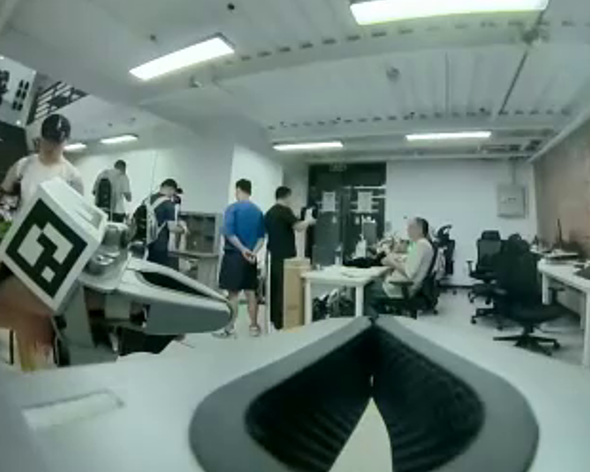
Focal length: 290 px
Query: Which is the more faraway one, the spot at (511,257) or the spot at (391,160)?
Result: The spot at (391,160).
Query: Tell me the distance from the camera to the spot at (533,164). Answer in feet.
Result: 12.2 feet.
Query: Is the spot at (512,229) at a shallower depth than the spot at (573,198)?
Result: No.
Query: How far is it from the spot at (512,229) over to the spot at (118,276)? Answer in feet.
Result: 17.5 feet.
Query: From this vantage point, how far off is the spot at (118,276)? Answer in feet.
Result: 0.7 feet.
Query: Estimate depth: the spot at (214,31). Answer in feet.
Result: 7.4 feet.
